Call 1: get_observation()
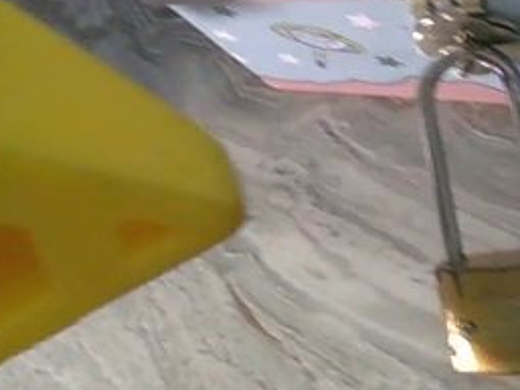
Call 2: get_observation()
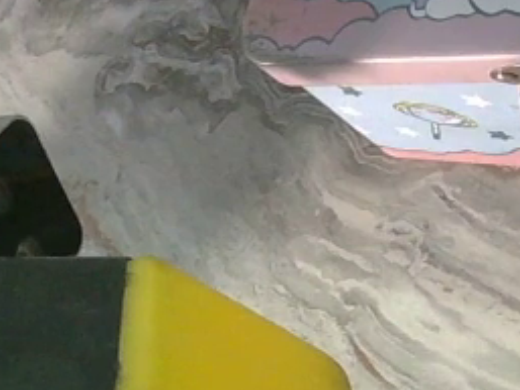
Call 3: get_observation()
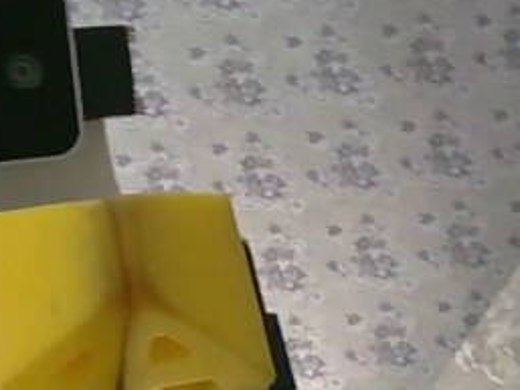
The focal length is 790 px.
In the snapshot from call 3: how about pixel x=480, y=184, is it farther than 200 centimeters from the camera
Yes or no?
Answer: no
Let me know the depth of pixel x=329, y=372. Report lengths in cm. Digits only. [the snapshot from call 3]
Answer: 71.9
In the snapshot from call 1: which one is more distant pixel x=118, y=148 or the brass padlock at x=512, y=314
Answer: brass padlock at x=512, y=314
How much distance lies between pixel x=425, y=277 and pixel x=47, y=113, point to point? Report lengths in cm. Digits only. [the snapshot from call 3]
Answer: 59.1
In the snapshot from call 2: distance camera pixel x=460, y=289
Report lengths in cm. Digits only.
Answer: 24.0
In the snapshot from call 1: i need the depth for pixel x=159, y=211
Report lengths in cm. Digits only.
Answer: 7.1
